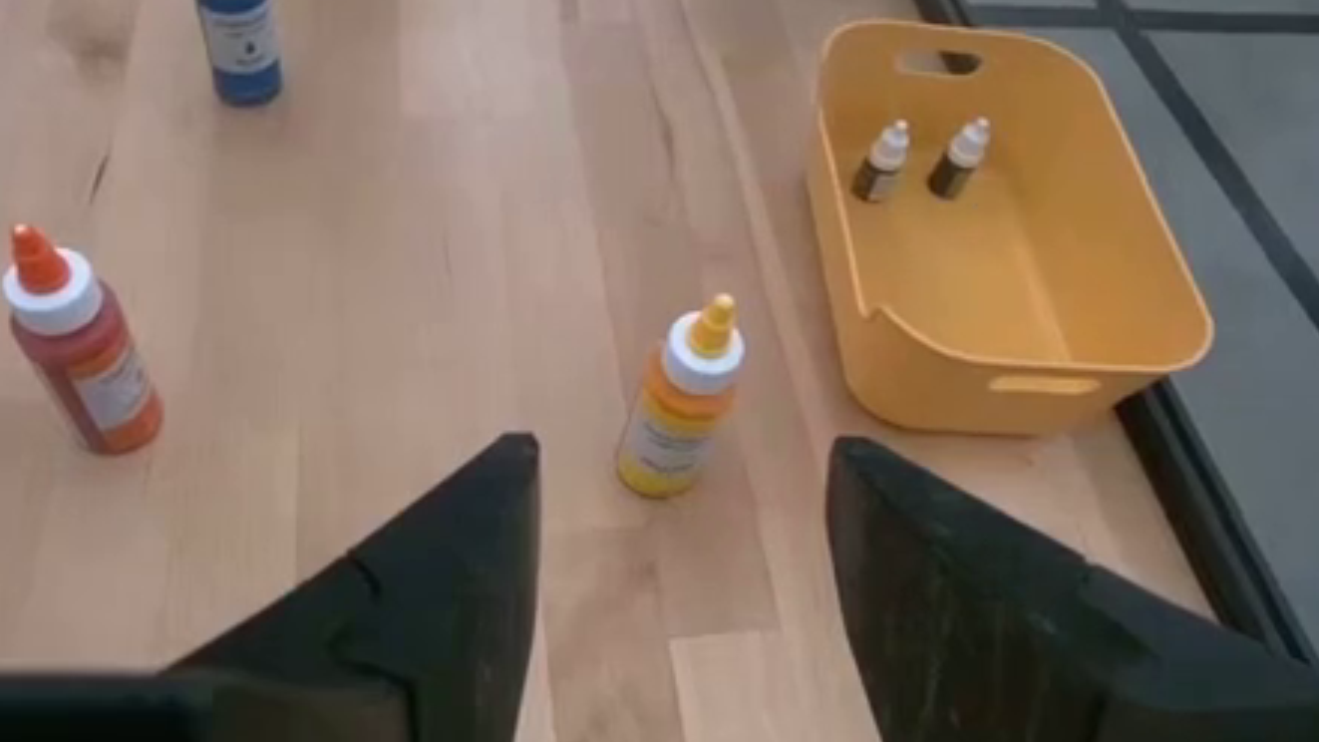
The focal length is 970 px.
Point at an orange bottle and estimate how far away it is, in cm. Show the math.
Pixel: (67, 315)
Opposite edges: (35, 364), (120, 308)
Size in the image = sqrt((120 - 35)**2 + (364 - 308)**2) = 102 px
Real size ~ 3.3 cm
Depth = focal length * real size / size in the image = 970 * 3.3 / 102 = 31.4 cm
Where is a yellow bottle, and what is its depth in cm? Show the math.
Pixel: (686, 399)
Opposite edges: (644, 375), (725, 414)
Size in the image = sqrt((725 - 644)**2 + (414 - 375)**2) = 90 px
Real size ~ 3.3 cm
Depth = focal length * real size / size in the image = 970 * 3.3 / 90 = 35.6 cm
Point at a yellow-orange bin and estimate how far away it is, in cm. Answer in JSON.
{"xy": [1018, 306], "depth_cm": 49.2}
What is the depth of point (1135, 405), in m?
0.46
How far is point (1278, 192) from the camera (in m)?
1.88
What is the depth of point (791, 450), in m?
0.43
